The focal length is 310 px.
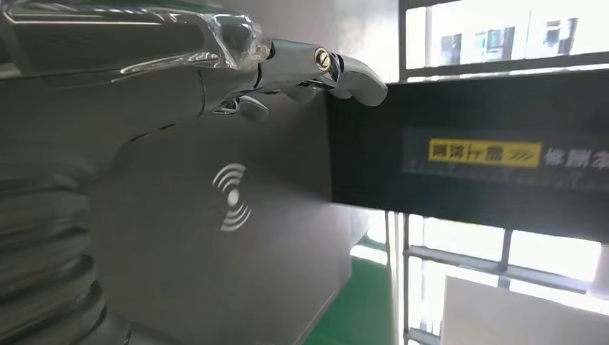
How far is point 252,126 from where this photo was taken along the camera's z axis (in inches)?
10.68

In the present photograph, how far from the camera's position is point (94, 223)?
156mm

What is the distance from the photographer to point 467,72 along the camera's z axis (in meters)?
2.195
